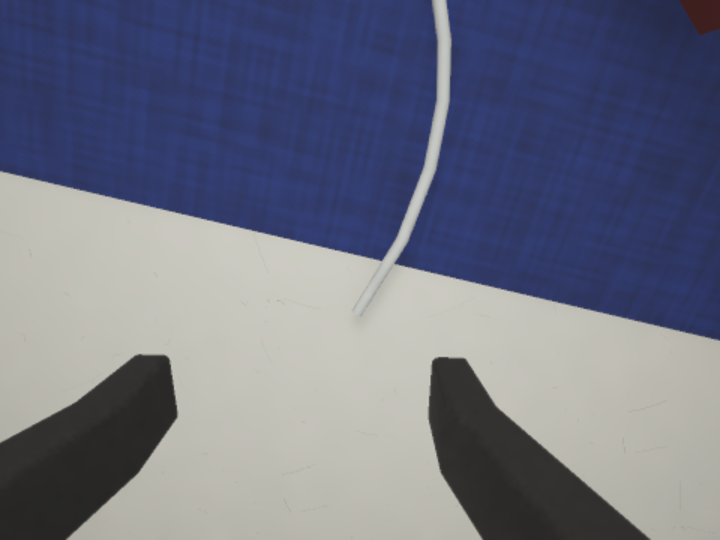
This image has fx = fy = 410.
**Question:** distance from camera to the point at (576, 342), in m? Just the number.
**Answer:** 0.256

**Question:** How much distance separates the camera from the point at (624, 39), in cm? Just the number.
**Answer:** 20.2

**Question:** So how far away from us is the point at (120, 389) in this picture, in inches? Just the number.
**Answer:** 3.5

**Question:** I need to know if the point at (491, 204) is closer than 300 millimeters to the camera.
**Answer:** yes

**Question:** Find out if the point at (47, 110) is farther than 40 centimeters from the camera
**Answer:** no

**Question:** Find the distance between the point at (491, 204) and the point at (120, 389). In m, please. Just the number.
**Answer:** 0.200

